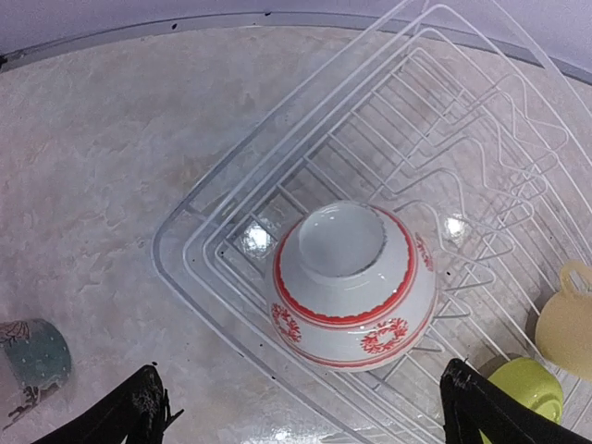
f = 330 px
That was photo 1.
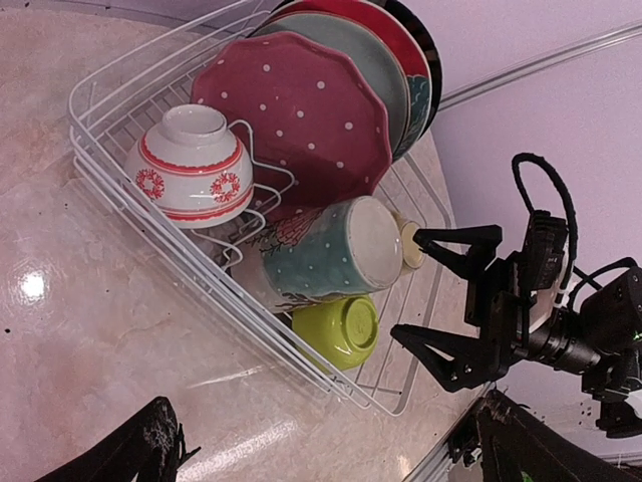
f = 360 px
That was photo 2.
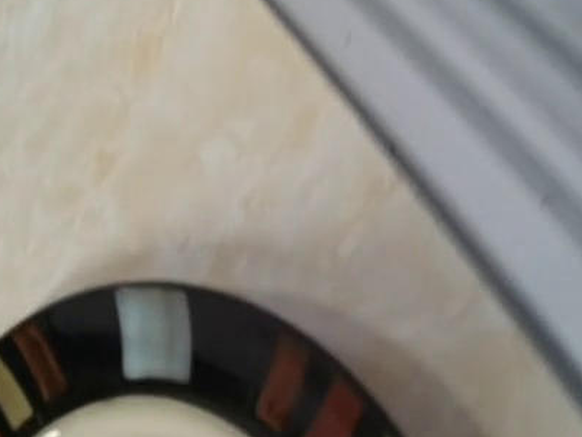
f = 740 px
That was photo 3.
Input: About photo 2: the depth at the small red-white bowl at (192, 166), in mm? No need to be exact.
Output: 229 millimeters.
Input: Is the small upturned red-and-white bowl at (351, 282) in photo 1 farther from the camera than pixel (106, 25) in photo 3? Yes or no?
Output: No.
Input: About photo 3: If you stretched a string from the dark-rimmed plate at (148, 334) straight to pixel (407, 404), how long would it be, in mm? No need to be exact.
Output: 77 millimeters.
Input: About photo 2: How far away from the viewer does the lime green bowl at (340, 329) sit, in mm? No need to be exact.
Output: 353 millimeters.
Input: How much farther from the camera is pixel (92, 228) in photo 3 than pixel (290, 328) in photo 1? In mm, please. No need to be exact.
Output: 97 millimeters.
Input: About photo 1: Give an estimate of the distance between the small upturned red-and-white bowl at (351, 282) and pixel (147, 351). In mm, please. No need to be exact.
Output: 203 millimeters.
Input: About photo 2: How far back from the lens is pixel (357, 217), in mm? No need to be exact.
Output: 255 millimeters.
